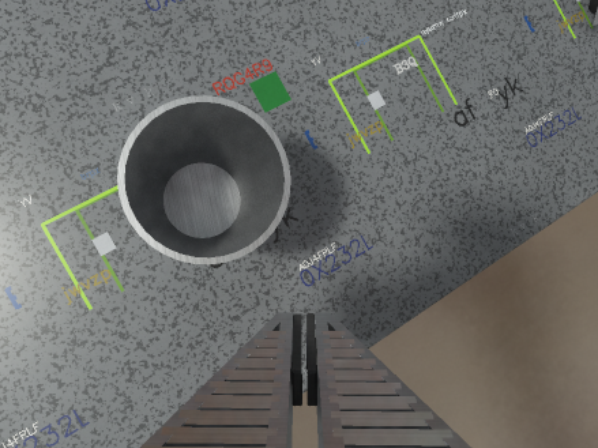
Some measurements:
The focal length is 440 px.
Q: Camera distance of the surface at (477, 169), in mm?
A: ~331 mm
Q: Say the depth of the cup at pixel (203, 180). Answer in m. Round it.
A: ~0.28 m
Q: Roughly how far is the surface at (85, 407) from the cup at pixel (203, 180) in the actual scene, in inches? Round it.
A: ~6 in
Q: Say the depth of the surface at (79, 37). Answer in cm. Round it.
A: ~27 cm
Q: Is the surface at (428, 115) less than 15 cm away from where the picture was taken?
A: No
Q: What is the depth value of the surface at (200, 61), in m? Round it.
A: ~0.29 m
